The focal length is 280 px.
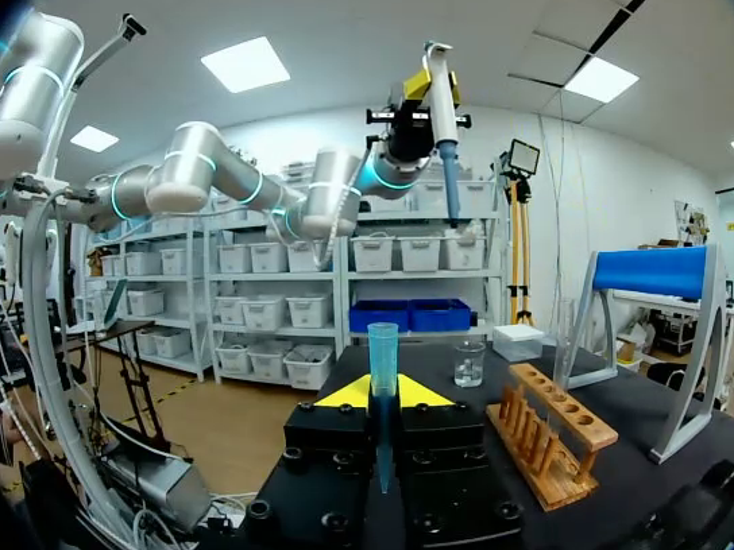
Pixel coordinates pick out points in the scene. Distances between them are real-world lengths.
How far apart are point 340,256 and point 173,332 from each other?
204.6 cm

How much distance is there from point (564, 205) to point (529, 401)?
2.695 meters

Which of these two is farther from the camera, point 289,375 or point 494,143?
point 494,143

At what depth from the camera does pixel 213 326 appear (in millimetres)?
2153

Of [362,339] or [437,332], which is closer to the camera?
[437,332]

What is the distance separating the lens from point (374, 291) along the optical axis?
2.533 meters

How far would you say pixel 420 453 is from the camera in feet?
0.292

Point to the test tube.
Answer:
(383,357)

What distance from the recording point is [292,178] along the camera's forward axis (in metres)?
2.042

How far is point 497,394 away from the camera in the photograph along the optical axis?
46.9cm

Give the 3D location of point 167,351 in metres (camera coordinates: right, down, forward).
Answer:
(-2.015, 0.757, 2.279)

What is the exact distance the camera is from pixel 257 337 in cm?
241.6

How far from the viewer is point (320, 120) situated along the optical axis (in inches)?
101.23

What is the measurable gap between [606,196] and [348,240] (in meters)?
2.844

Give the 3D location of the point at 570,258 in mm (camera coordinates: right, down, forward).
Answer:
(2002, -168, 2299)

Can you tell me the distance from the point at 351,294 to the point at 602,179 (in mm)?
3001

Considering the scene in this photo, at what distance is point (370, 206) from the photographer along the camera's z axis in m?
2.153
